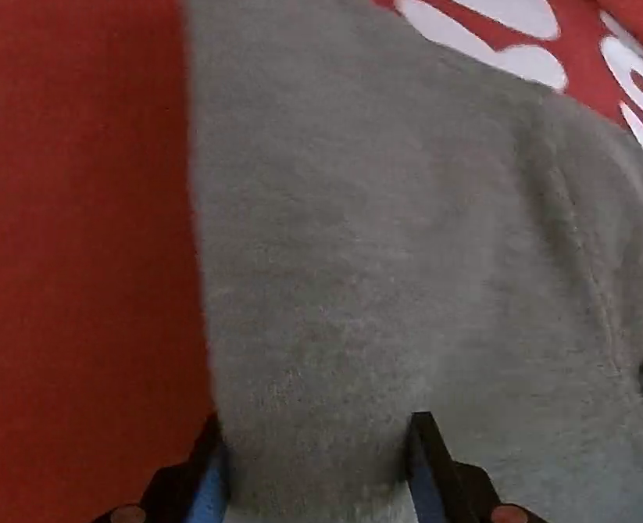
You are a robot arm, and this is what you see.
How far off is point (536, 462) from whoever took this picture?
15.3 cm
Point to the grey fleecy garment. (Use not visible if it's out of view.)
(398, 237)
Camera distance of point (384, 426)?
12.5 cm
